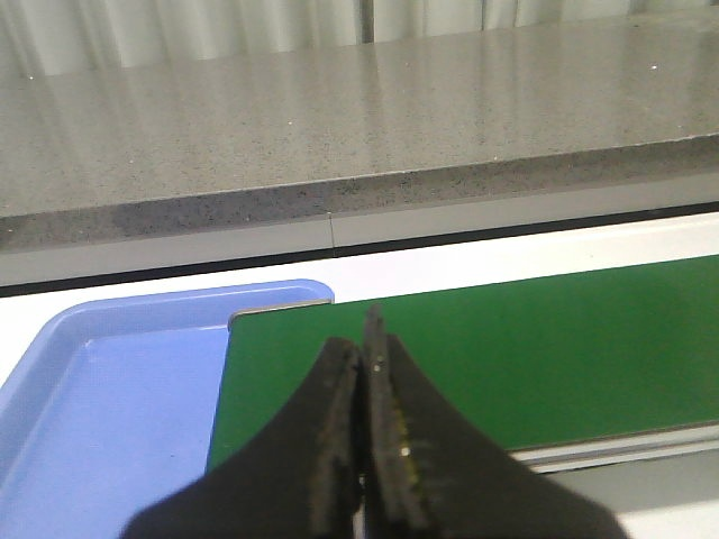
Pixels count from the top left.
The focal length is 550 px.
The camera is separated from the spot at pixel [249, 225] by 586 mm.
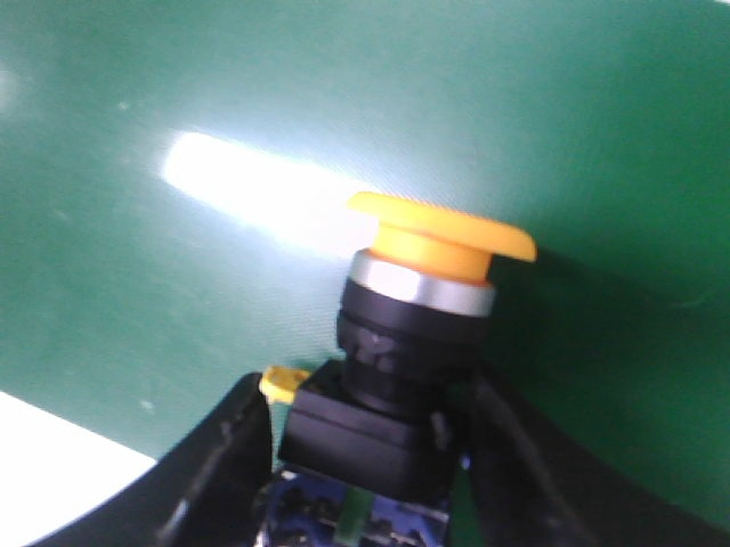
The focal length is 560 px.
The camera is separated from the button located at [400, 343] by 99 mm.
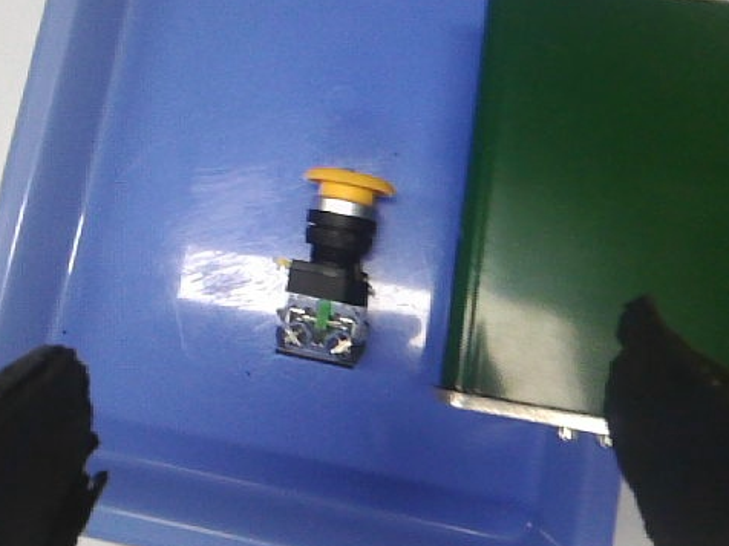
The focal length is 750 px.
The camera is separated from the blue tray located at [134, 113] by 337 mm.
